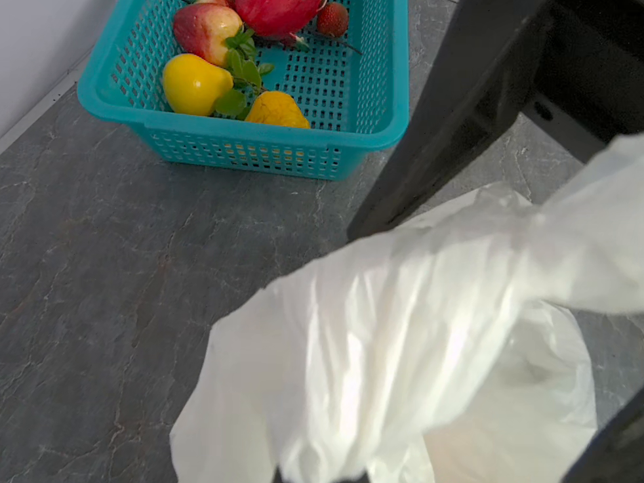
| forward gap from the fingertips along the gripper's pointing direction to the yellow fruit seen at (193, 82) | 367 mm. |
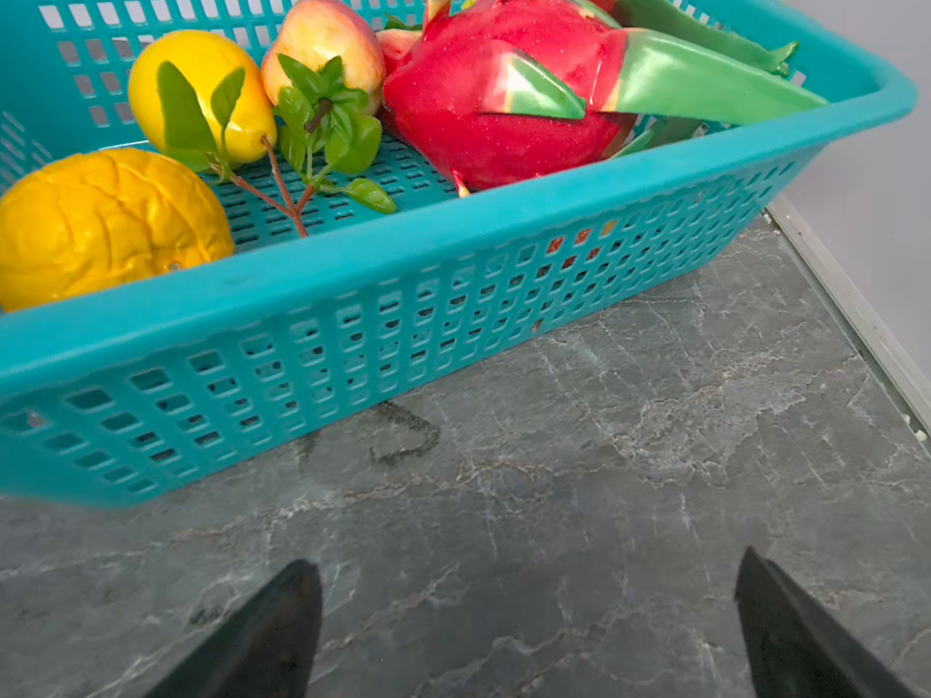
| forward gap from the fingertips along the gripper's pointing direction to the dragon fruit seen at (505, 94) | 156 mm. |
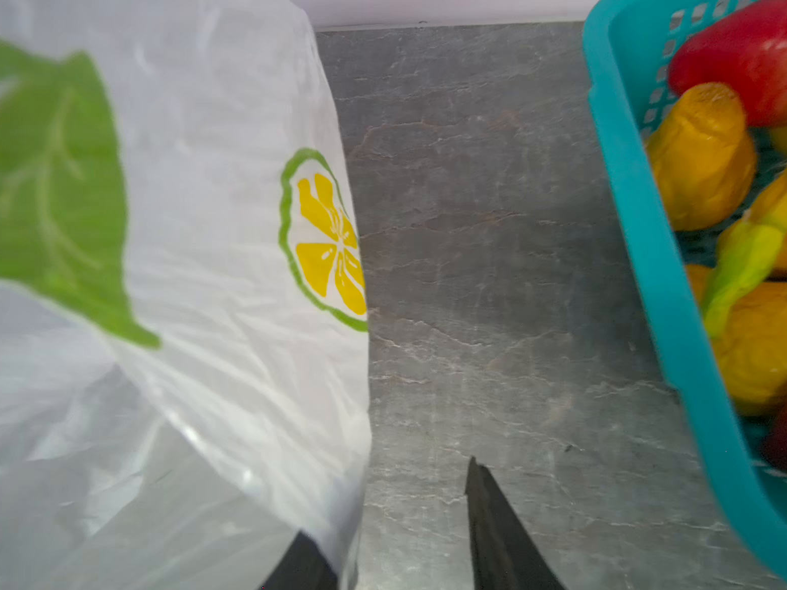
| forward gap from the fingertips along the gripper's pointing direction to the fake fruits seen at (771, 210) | 74 mm. |
